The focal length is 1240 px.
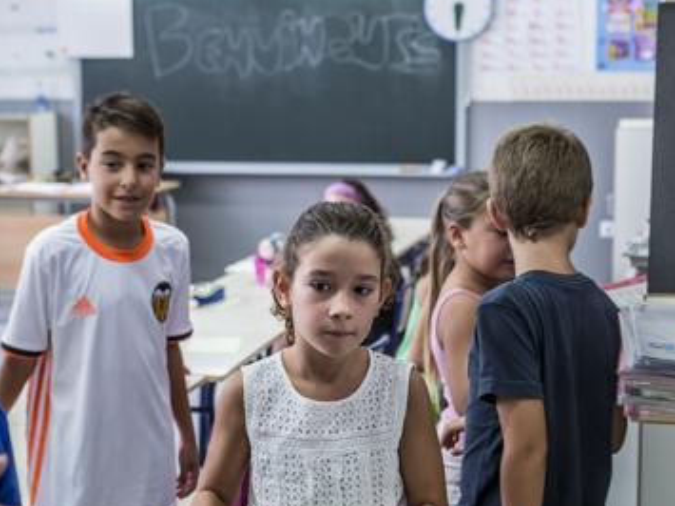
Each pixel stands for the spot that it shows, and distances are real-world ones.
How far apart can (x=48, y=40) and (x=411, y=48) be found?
7.62 feet

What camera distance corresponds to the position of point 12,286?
7165 mm

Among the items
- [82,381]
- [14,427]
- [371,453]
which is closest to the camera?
[371,453]

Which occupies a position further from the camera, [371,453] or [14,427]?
[14,427]

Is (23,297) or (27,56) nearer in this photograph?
(23,297)

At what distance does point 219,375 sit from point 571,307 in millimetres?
1615

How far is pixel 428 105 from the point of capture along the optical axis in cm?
718

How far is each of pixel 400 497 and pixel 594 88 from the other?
18.4ft

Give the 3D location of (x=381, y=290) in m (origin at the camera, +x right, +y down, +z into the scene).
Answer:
(0.06, 0.05, 1.82)

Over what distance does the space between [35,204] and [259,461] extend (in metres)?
6.26

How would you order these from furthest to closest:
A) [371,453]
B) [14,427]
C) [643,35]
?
[643,35]
[14,427]
[371,453]

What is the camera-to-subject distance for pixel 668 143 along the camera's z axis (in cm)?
216

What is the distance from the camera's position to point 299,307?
5.80ft

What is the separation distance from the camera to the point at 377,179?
7359mm

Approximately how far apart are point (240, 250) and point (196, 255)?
0.93ft

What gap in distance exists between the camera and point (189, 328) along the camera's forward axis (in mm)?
2595

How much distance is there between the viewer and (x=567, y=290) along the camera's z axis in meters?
1.83

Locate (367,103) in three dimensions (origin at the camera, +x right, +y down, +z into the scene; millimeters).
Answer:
(177, -869, 7249)

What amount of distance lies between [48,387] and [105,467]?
19 cm

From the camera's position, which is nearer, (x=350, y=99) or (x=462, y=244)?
(x=462, y=244)

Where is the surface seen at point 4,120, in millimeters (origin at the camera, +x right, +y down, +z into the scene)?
(-2141, -850, 7959)

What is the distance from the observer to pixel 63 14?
25.0 feet

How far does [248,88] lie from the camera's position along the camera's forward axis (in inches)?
291
